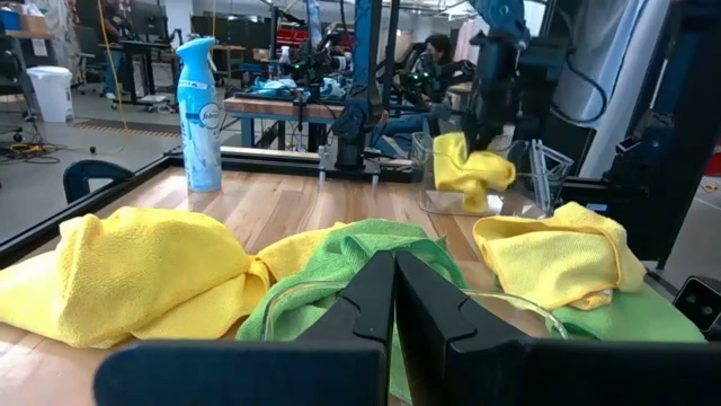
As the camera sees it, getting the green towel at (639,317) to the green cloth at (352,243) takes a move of 0.29 m to the left, 0.07 m up and 0.00 m back.
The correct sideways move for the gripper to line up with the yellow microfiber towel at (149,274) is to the left.
